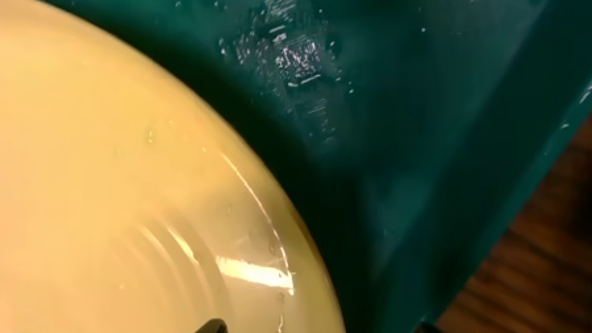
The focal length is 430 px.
The turquoise tray floor at (294, 32) appears at a camera distance of 10.3 cm.
Of the two, the spot at (559, 15) and the spot at (528, 332), the one nearest the camera is the spot at (559, 15).
Depth comparison of the spot at (429, 130) and the spot at (4, 192): the farther is the spot at (4, 192).
From the spot at (429, 130) to the spot at (255, 204) it is 4.7 cm.
A straight line from the turquoise tray floor at (294, 32) to the spot at (361, 327) would be 8.3 cm long.
In this image, the depth of the spot at (255, 204) is roughly 11.1 cm.
The camera depth at the spot at (15, 186) is 12.7 cm.
